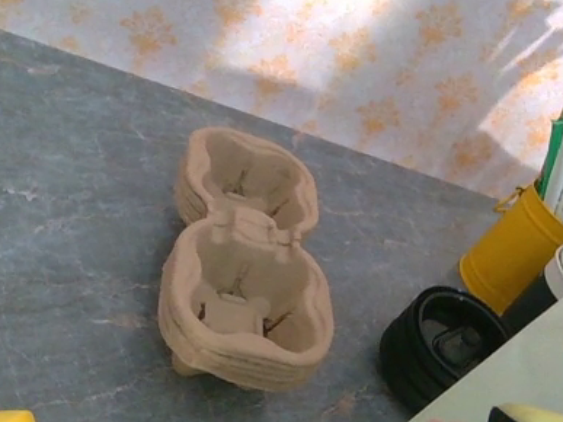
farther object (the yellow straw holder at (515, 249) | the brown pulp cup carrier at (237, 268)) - The yellow straw holder.
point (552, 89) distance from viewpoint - 706 millimeters.
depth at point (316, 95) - 670 millimeters.
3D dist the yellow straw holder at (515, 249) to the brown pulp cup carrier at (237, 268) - 296 millimeters.
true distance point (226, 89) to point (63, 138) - 222 millimeters.
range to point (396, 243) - 586 millimeters.
